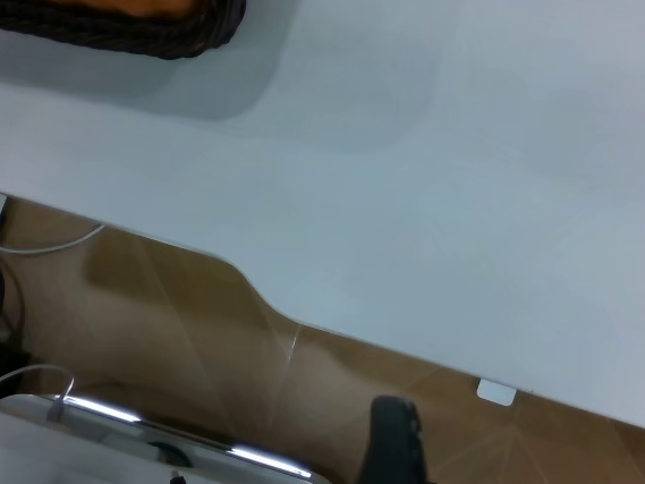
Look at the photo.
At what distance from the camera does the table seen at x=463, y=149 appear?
about 17.3 in
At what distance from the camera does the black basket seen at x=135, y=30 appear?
about 14.9 in
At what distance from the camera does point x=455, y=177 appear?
about 17.2 in
